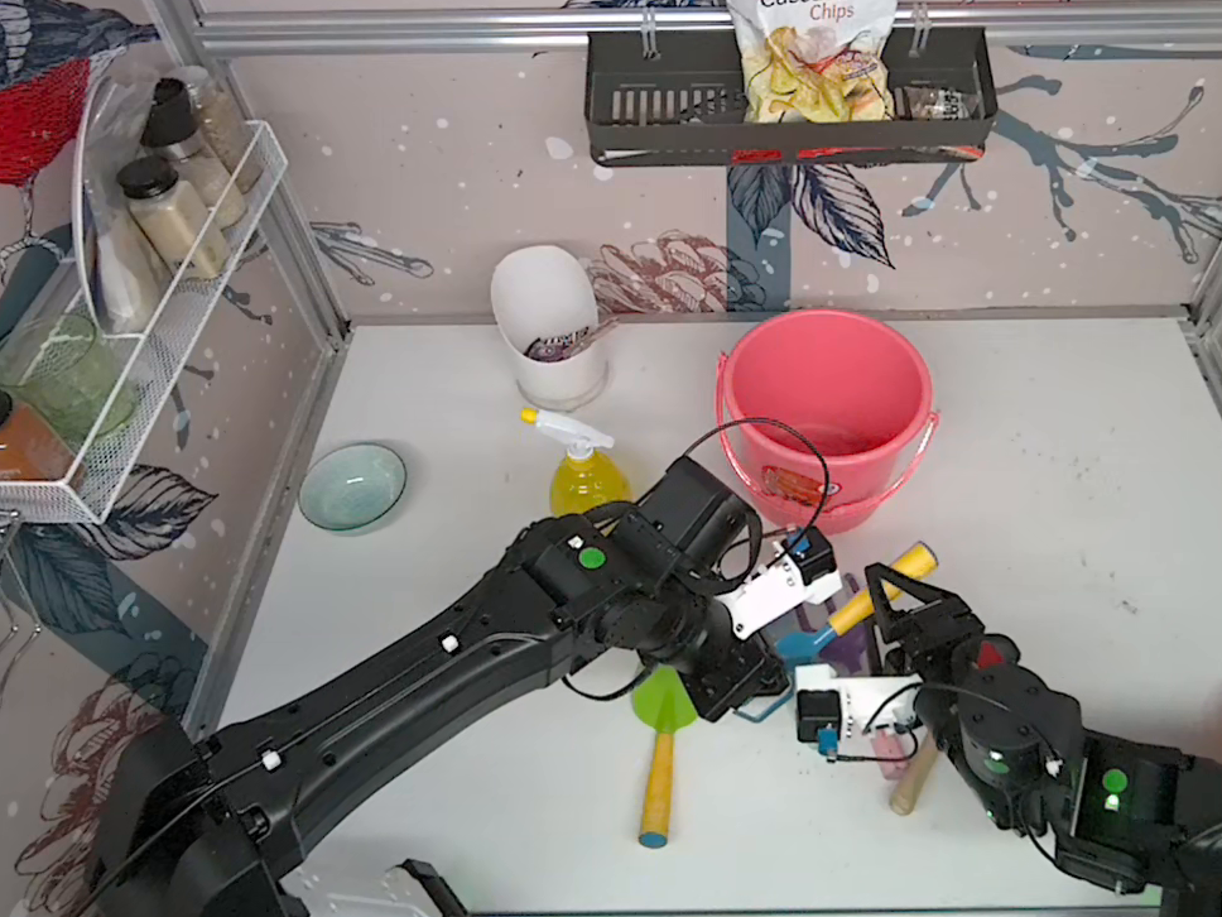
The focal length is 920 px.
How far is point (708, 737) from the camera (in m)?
0.877
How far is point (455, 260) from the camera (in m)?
1.213
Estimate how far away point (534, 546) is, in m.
0.544
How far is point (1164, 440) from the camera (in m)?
1.117
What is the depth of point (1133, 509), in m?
1.049
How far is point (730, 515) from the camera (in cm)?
61.1
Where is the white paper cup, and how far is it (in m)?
(540, 292), 1.081 m
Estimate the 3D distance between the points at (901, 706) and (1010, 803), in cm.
11.5
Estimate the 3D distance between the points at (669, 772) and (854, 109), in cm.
64.9
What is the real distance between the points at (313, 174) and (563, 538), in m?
0.765
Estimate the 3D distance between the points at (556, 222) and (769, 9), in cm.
45.3
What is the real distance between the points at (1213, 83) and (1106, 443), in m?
0.432
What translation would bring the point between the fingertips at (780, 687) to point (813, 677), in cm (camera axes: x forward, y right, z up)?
-6.3, 2.0, 2.8
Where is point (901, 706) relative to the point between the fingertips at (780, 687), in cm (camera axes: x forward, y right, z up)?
-5.3, 8.7, 0.3
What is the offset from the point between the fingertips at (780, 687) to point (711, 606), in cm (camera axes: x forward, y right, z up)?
-8.6, -5.5, 8.5
